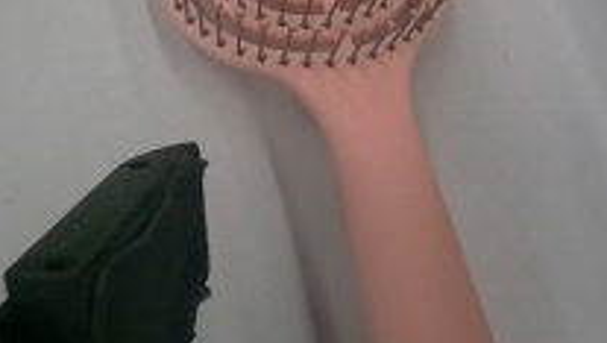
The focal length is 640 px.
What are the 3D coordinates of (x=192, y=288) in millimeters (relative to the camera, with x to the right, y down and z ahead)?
(-15, 16, 91)

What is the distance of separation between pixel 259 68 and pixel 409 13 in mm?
36

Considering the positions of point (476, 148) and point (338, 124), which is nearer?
point (338, 124)

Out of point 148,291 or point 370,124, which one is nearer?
point 148,291

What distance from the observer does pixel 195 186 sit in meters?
0.092

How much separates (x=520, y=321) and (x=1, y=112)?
127 mm

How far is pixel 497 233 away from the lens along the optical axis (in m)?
0.152

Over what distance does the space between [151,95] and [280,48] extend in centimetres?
3.5

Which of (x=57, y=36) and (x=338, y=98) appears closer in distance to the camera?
(x=338, y=98)

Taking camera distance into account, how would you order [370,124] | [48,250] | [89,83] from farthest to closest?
[89,83] > [370,124] > [48,250]

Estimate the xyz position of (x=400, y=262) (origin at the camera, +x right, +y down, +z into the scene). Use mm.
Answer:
(19, 18, 123)

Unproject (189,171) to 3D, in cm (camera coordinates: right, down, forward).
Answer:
(-1.5, 0.0, 9.1)

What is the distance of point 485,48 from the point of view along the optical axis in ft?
0.532

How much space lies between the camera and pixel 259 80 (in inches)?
6.11

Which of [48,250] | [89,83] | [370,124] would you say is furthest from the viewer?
[89,83]

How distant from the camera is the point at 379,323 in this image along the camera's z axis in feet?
0.402

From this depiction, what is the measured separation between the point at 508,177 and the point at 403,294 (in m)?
0.051

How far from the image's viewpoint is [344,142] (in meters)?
0.131

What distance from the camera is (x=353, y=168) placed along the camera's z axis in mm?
129

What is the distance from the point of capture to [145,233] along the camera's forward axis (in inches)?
3.02

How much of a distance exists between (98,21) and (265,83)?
0.136 ft

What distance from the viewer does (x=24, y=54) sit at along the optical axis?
0.152 m

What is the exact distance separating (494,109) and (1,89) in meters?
0.116
